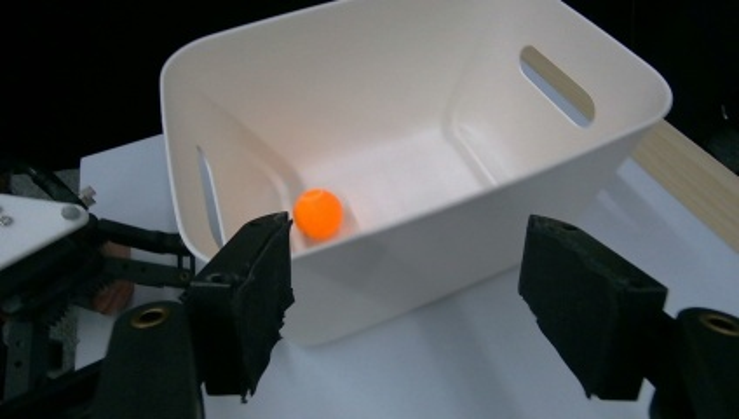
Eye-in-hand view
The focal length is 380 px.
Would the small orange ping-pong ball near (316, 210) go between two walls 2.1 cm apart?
no
